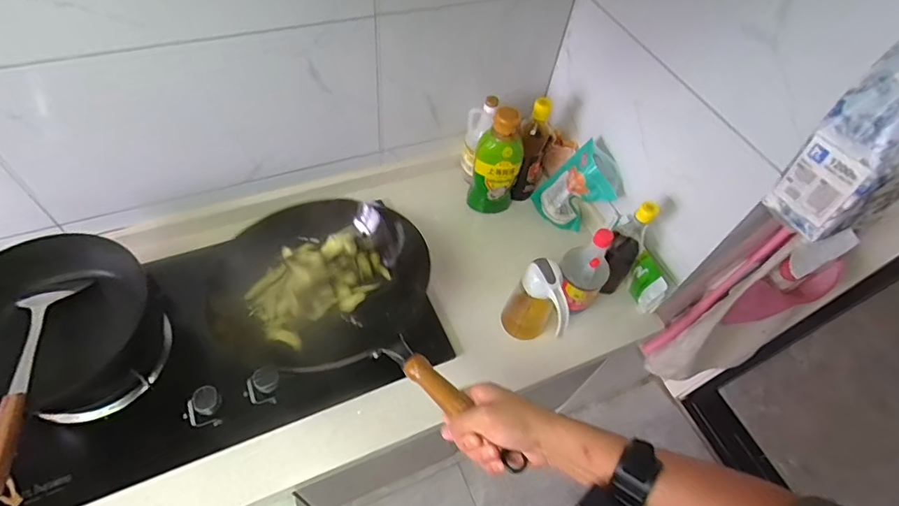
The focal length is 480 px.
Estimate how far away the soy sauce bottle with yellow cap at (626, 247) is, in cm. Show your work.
Edge pixels: (648, 200), (602, 294)
Real size: about 19.8 cm
Size in the image = sqrt((648 - 602)^2 + (294 - 200)^2) = 105 px
Depth = focal length * real size / size in the image = 480 * 19.8 / 105 = 90.5 cm
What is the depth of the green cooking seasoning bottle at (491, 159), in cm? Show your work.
Edge pixels: (511, 106), (484, 213)
Real size: about 23.5 cm
Size in the image = sqrt((511 - 484)^2 + (213 - 106)^2) = 110 px
Depth = focal length * real size / size in the image = 480 * 23.5 / 110 = 102.5 cm
